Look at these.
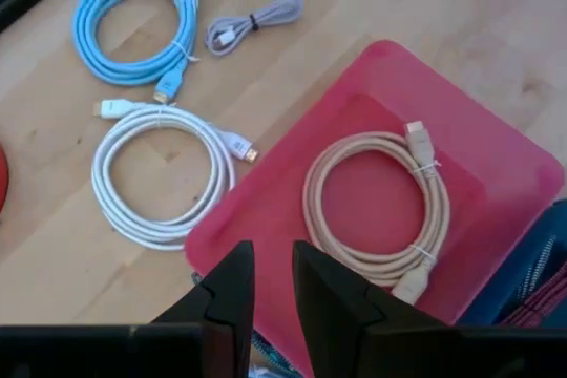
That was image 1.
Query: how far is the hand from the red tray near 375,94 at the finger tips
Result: 29.5 cm
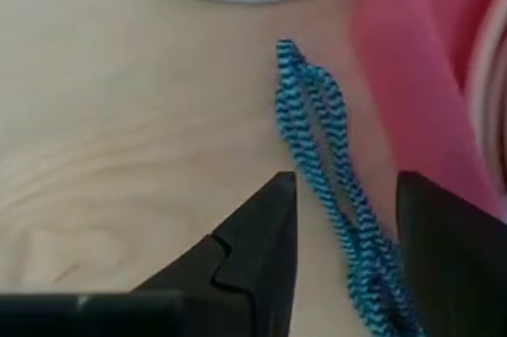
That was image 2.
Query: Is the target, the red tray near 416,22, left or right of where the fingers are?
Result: right
